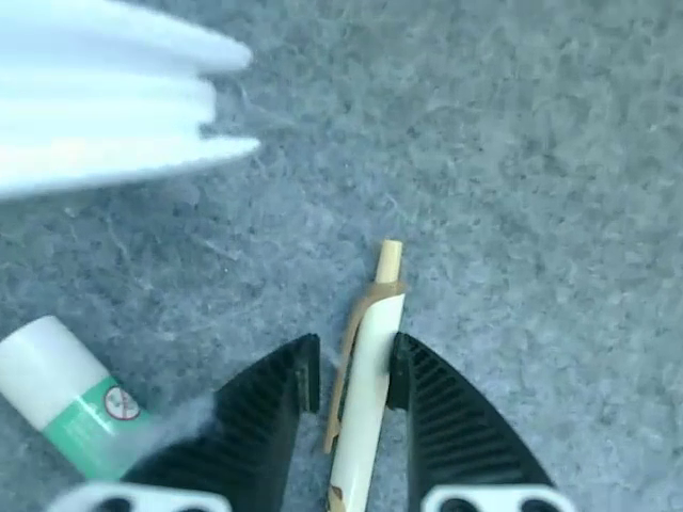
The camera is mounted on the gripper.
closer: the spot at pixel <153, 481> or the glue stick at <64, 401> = the spot at pixel <153, 481>
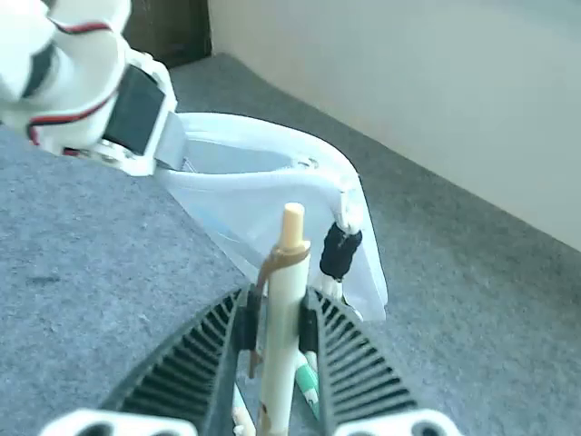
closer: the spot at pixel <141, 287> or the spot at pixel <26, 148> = the spot at pixel <141, 287>
